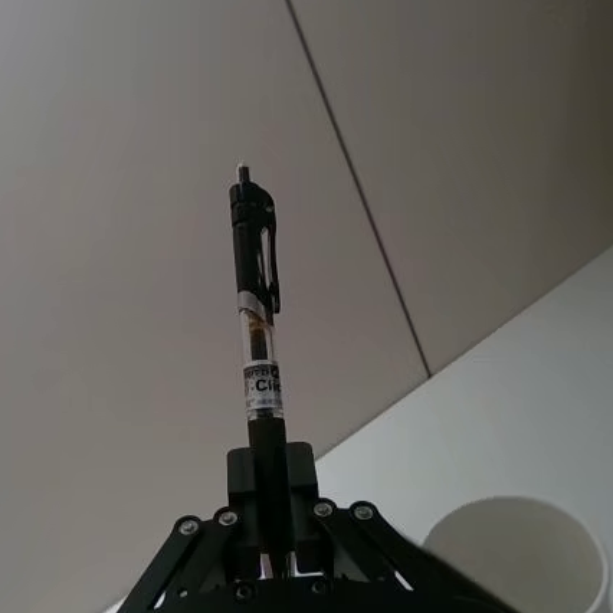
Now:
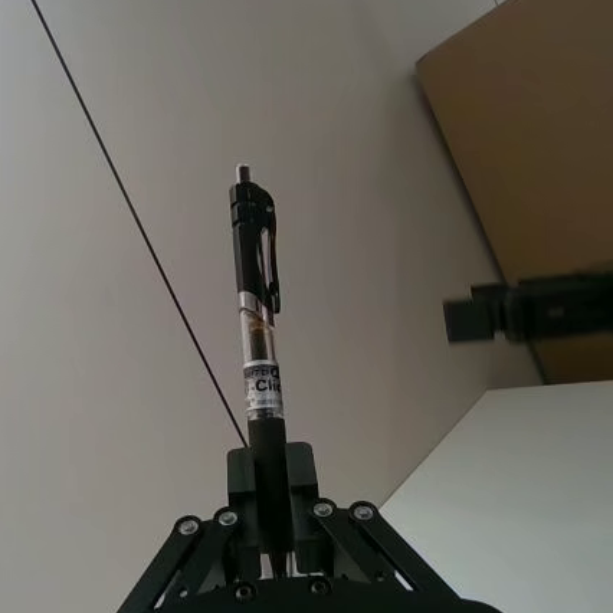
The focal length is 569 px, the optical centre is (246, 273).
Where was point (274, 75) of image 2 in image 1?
out of view
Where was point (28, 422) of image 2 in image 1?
[175, 200]
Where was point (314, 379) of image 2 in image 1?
[459, 184]
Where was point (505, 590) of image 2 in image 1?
out of view
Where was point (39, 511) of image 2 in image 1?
[186, 281]
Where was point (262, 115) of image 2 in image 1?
out of view
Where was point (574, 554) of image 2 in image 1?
out of view
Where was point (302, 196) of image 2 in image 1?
out of view
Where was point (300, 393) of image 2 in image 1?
[442, 197]
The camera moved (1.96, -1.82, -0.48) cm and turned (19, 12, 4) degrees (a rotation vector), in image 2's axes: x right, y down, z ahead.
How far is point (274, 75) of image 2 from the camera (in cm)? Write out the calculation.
Match in image 1: out of view, so can't triangulate
Depth ≈ 73.0 cm
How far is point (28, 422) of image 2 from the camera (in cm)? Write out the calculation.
Match in image 1: (175, 200)
Lens distortion: small
With the camera's turn undone = (175, 200) rotated by (-19, -12, -4) degrees = (47, 402)
Disparity in y = 402 − 422 = -20 px
Pixels from centre = 402 − 273 = 129 px
Depth = (focal length × move down − pixels from centre × move ahead) / disparity = (569 × (-1.82) − 129 × (-0.48)) / (-20) = (-1035.58 − (-61.92)) / (-20) = -973.66 / (-20) = 48.7 cm
